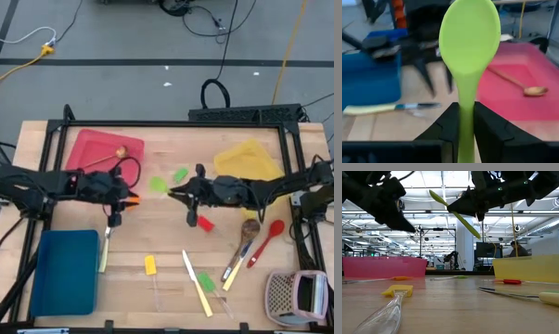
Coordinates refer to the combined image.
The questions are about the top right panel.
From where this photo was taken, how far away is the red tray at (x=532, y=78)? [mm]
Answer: 445 millimetres
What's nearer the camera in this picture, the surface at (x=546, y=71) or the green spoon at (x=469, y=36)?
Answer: The green spoon at (x=469, y=36)
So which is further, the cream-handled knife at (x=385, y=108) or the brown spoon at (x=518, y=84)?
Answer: The brown spoon
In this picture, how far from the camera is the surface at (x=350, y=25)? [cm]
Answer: 351 centimetres
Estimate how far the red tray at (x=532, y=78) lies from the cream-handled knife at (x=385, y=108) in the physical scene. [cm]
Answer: 39 centimetres
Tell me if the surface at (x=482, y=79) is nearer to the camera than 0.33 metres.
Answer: No
